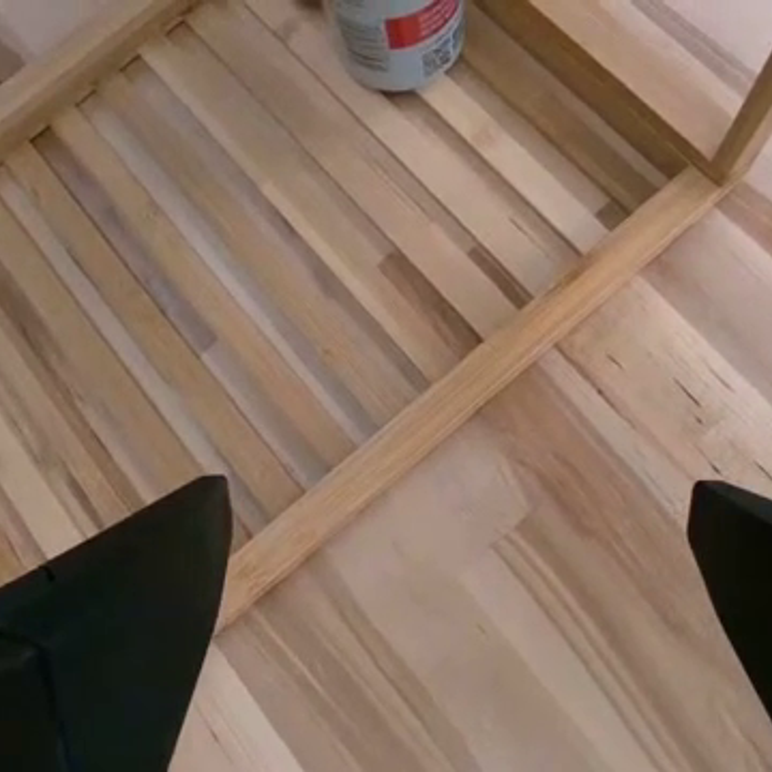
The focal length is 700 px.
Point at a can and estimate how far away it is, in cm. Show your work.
Position in the image: (402, 35)
Edges: (344, 46), (462, 46)
Apparent size = 462 - 344 = 118 px
Real size: about 5.0 cm
Depth = focal length * real size / apparent size = 700 * 5.0 / 118 = 29.7 cm
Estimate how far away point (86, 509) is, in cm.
28.1
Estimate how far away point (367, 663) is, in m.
0.26
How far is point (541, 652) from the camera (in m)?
0.25
